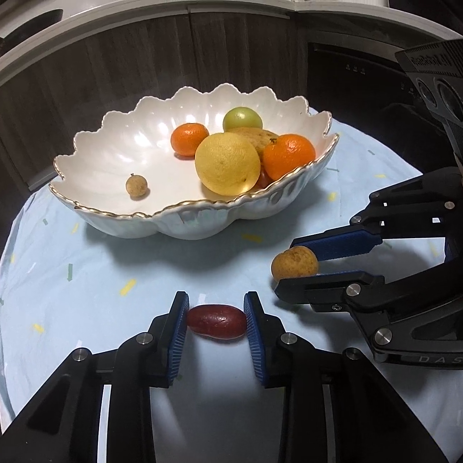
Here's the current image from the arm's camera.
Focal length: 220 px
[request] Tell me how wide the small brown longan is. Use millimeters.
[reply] 22
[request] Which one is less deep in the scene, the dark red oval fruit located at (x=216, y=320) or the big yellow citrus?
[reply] dark red oval fruit
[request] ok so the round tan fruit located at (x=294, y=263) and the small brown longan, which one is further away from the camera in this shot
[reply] small brown longan
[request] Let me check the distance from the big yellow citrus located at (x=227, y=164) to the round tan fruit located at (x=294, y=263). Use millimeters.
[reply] 88
